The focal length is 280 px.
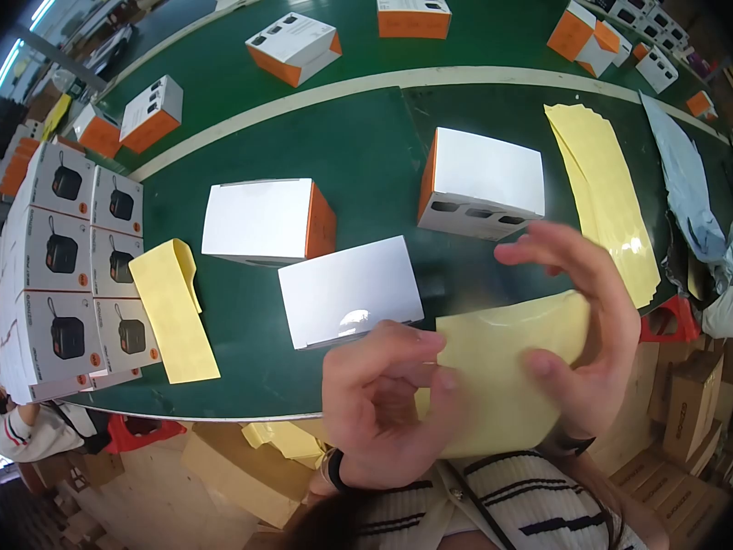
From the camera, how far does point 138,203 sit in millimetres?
334

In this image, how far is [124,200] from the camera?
0.310 meters

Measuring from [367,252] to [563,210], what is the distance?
29.9 centimetres

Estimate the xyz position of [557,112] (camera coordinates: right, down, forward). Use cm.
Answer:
(29.5, -25.0, 30.5)

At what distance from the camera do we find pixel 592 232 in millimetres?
296

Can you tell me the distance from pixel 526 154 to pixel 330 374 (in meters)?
0.227

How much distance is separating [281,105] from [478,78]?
292mm

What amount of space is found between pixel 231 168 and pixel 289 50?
188 millimetres

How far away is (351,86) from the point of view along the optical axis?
1.089 ft

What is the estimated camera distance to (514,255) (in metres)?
0.142

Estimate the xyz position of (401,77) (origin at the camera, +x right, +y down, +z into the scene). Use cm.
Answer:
(5.1, -28.2, 32.8)

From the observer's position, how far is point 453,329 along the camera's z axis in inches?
4.46

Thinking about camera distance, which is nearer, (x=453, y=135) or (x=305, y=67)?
(x=453, y=135)

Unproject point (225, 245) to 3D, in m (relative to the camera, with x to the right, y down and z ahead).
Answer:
(-0.114, -0.024, 0.208)

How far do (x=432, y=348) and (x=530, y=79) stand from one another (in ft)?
1.559

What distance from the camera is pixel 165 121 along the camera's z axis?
326 millimetres

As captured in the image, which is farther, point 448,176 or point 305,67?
point 305,67

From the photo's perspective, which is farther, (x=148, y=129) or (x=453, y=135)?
(x=148, y=129)

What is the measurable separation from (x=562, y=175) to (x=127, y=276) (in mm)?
635

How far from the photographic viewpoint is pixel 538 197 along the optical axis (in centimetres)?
19.5

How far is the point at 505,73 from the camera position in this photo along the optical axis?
0.321 metres
